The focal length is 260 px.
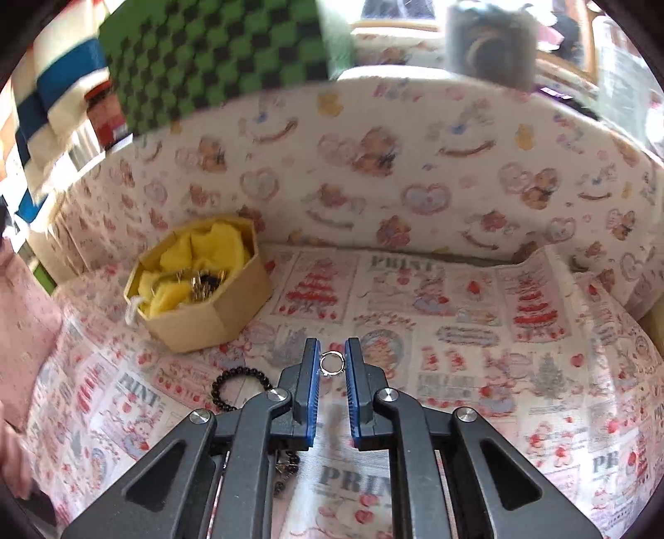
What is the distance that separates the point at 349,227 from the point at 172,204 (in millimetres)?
190

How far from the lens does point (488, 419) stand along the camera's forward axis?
111mm

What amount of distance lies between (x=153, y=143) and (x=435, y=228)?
0.872 ft

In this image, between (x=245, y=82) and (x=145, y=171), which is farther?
(x=145, y=171)

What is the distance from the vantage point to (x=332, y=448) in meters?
0.116

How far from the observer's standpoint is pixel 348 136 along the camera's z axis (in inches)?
5.92

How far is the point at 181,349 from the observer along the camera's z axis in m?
0.155

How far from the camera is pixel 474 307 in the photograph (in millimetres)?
166

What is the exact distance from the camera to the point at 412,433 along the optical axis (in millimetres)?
61

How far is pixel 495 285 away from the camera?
0.581ft

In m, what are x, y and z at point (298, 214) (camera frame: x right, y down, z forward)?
(-0.029, -0.056, 0.213)

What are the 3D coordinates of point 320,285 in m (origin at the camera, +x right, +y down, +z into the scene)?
(-0.009, 0.004, 0.200)

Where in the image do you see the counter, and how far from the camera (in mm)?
[478, 332], 151 mm

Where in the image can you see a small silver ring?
[332, 364]

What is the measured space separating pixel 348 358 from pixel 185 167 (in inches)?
8.38

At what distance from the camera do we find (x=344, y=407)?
0.132 metres

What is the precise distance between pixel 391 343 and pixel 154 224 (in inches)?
11.73

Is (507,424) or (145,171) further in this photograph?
(145,171)

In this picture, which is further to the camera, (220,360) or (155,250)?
(155,250)
